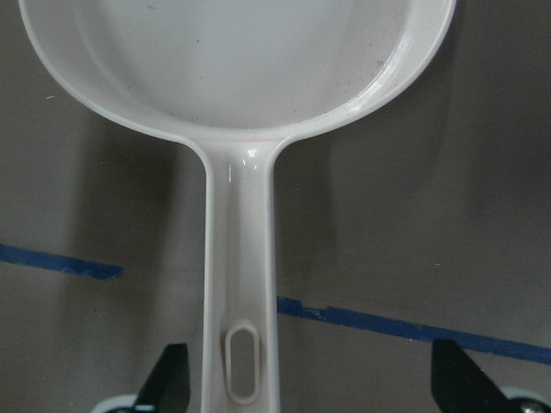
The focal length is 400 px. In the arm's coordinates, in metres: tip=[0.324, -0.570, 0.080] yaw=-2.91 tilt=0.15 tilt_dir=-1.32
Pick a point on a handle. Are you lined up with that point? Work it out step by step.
Handle: at (239, 323)
Spot straight below the gripper: (297, 306)
Offset right in the image ≈ -0.028 m
Offset up in the image ≈ 0.009 m (measured in the arm's xy plane; from this camera angle, the point appears below the landing spot)
Image right, in the arm's axes = (cos(yaw), sin(yaw)) = (cos(-2.91), sin(-2.91)) = (-0.973, -0.230)
Image up, in the arm's axes = (-sin(yaw), cos(yaw)) = (0.230, -0.973)
Move = offset right × image right + offset up × image up = -0.028 × (-0.973, -0.230) + 0.009 × (0.230, -0.973) = (0.029, -0.002) m
New position = tip + move = (0.324, -0.570) + (0.029, -0.002) = (0.353, -0.572) m
Distance to move = √(0.029² + (-0.002)²) = 0.029 m
Lined up (within 0.02 m)? 0.029 ≥ 0.02, so no
